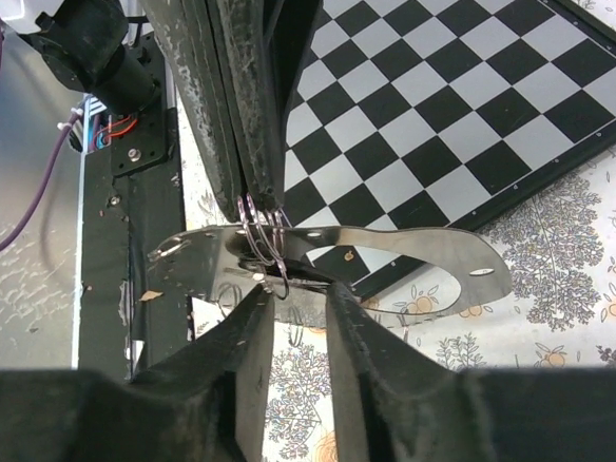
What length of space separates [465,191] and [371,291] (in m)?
0.105

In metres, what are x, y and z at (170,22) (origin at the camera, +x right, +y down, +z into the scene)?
(-0.029, -0.044, 0.096)

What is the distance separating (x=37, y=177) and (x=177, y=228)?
0.230 metres

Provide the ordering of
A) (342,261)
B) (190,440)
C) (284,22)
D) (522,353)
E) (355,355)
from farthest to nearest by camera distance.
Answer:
(342,261) → (522,353) → (284,22) → (355,355) → (190,440)

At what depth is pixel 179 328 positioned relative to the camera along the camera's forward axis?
40.6cm

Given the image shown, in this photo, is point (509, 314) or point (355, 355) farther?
point (509, 314)

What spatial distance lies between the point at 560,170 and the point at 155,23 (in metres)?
0.323

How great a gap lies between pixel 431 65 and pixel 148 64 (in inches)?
13.22

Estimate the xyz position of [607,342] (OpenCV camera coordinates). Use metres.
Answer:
(0.199, 0.074, 0.302)

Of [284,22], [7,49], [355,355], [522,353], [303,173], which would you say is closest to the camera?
[355,355]

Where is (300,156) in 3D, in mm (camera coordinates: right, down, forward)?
(-7, -67, 411)

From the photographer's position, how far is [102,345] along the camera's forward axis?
0.422m

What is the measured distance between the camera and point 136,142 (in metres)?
0.502

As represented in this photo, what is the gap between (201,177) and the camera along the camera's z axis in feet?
1.527

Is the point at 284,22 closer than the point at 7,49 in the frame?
Yes

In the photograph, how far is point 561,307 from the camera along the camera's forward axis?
31.9cm

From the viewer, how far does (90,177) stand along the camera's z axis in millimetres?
513

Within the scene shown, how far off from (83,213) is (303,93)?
272 mm

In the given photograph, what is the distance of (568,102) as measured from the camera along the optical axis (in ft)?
1.157

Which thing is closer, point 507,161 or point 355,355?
point 355,355

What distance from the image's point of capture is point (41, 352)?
44.3cm

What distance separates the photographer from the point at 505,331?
0.324 metres

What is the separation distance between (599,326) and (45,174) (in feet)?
1.864
